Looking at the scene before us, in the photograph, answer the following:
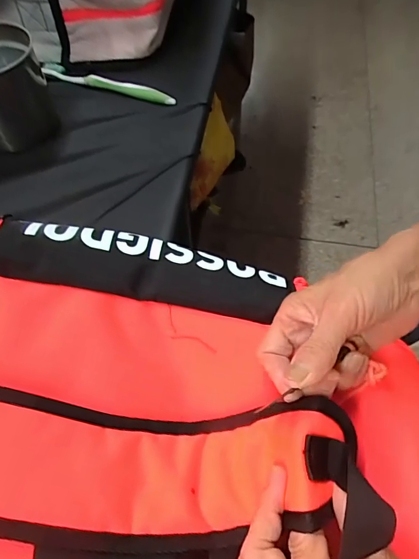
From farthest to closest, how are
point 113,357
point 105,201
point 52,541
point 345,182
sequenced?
point 345,182
point 105,201
point 113,357
point 52,541

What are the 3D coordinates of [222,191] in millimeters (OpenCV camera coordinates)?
(45, -296, 1339)

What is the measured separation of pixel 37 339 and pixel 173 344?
102mm

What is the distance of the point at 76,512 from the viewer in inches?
9.51

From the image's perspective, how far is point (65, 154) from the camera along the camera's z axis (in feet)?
1.468

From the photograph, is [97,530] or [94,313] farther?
[94,313]

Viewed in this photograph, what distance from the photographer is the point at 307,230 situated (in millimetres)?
1344

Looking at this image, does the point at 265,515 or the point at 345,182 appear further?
the point at 345,182

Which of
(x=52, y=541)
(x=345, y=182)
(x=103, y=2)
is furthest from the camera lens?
(x=345, y=182)

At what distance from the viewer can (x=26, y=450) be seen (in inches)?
9.76

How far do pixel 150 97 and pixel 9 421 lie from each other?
1.299 ft

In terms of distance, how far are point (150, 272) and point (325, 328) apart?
15.6 cm

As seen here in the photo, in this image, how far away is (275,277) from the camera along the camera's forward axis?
361mm

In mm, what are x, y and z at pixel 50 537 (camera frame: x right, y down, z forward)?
(-92, 149, 232)

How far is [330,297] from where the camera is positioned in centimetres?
26.1

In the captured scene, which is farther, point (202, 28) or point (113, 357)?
point (202, 28)

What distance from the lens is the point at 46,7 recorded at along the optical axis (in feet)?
1.631

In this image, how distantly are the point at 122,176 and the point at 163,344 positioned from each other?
0.670 feet

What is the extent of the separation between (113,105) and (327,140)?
1.299m

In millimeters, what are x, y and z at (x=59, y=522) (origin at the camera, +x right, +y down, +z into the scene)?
(-88, 144, 236)

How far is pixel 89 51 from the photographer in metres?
0.522

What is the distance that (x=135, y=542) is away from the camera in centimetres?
24.6

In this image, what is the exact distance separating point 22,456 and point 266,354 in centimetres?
17.1
